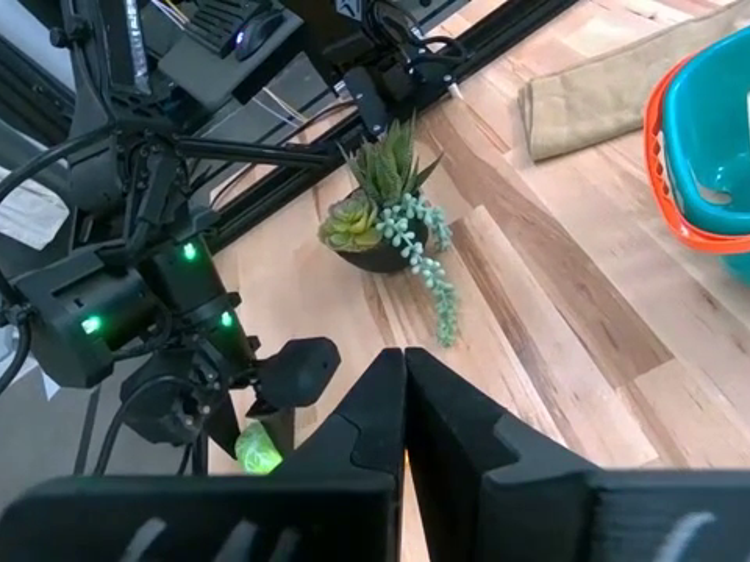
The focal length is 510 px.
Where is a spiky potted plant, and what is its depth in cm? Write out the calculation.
Pixel: (378, 225)
Opposite edges: (323, 241), (450, 231)
Size in pixels = √((450 − 323)² + (241 − 231)²) = 127 px
Actual size ≈ 12.2 cm
Depth = focal length × actual size ÷ size in pixels = 510 × 12.2 ÷ 127 = 49.0 cm
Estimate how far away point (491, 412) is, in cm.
7.5
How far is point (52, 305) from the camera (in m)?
0.28
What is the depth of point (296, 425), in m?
0.47
